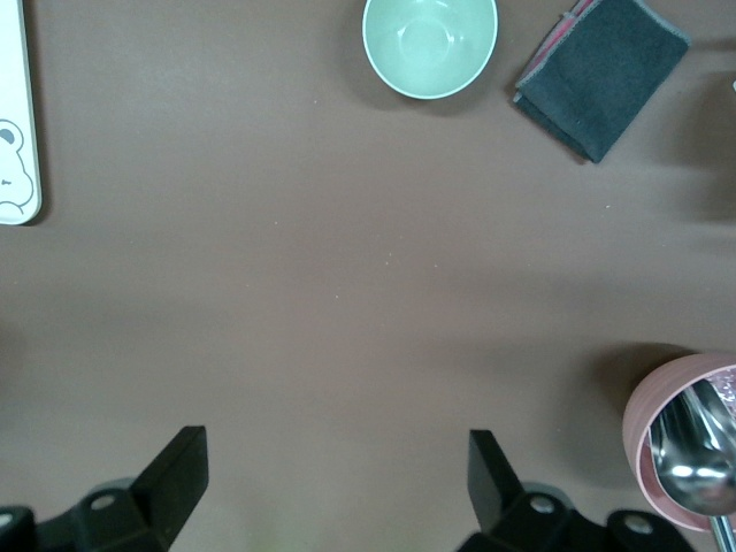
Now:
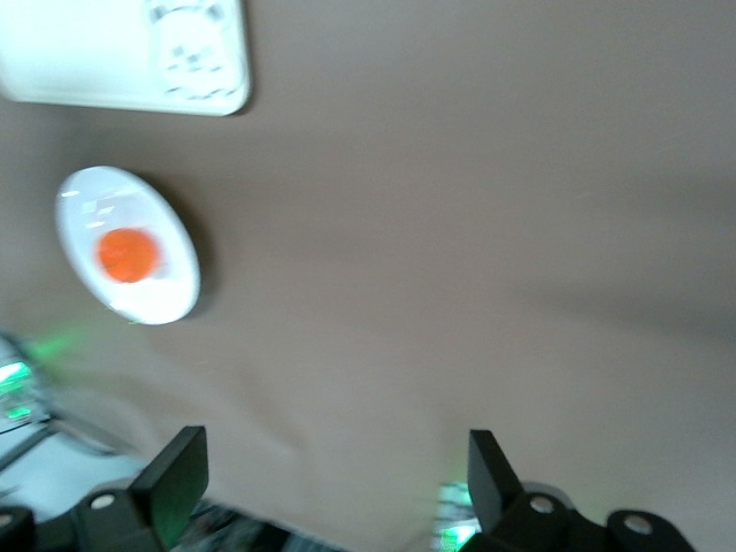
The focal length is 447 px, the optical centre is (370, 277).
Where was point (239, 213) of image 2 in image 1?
[26, 317]
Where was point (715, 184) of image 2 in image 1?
[419, 286]
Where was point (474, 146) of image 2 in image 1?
[250, 258]
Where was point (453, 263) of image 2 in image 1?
[241, 355]
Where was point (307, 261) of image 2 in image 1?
[102, 361]
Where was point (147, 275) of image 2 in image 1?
out of view
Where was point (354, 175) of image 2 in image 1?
[148, 280]
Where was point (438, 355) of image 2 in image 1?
[235, 441]
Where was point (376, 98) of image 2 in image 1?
[166, 217]
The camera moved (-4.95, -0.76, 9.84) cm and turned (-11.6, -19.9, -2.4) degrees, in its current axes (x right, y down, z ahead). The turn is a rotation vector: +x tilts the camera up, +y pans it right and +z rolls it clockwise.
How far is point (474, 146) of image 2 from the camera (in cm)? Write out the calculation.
Match in image 1: (250, 258)
Lens distortion: small
With the camera's turn undone = (250, 258) rotated by (11.6, 19.9, 2.4) degrees = (410, 165)
Parallax in x = 410 − 474 = -64 px
Pixels from centre = 410 − 370 = 40 px
Depth = (focal length × move right − pixels from centre × move ahead) / parallax = (447 × (-4.95) − 40 × 9.84) / (-64) = (-2212.65 − 393.6) / (-64) = -2606.25 / (-64) = 40.7 cm
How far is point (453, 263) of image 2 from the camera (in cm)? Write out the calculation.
Match in image 1: (241, 355)
Lens distortion: small
With the camera's turn undone = (241, 355) rotated by (11.6, 19.9, 2.4) degrees = (400, 260)
Parallax in x = 400 − 453 = -53 px
Pixels from centre = 400 − 370 = 30 px
Depth = (focal length × move right − pixels from centre × move ahead) / parallax = (447 × (-4.95) − 30 × 9.84) / (-53) = (-2212.65 − 295.2) / (-53) = -2507.85 / (-53) = 47.3 cm
